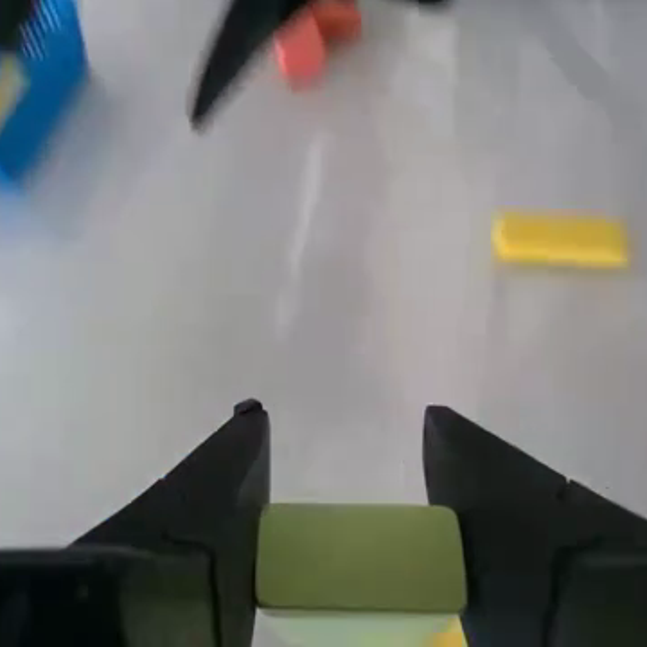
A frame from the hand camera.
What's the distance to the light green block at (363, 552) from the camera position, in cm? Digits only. 8.4
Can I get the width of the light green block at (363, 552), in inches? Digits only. 0.6
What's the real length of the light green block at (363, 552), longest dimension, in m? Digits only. 0.029
